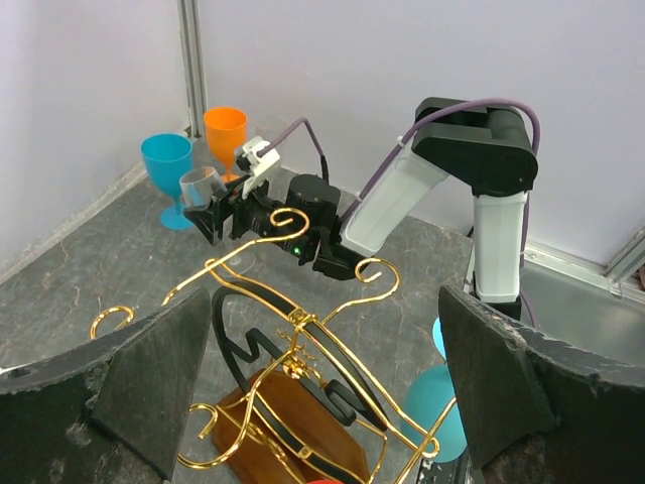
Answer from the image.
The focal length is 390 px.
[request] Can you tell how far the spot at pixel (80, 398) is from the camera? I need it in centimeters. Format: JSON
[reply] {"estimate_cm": 7.0}
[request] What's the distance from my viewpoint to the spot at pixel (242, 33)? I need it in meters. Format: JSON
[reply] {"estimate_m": 0.819}
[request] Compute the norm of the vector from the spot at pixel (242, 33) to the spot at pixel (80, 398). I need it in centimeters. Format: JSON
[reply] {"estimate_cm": 89.2}
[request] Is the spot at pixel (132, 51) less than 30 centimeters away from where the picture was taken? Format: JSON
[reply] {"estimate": false}
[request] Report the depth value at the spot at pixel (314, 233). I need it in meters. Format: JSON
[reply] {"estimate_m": 0.534}
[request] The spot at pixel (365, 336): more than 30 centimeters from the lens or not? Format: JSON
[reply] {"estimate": true}
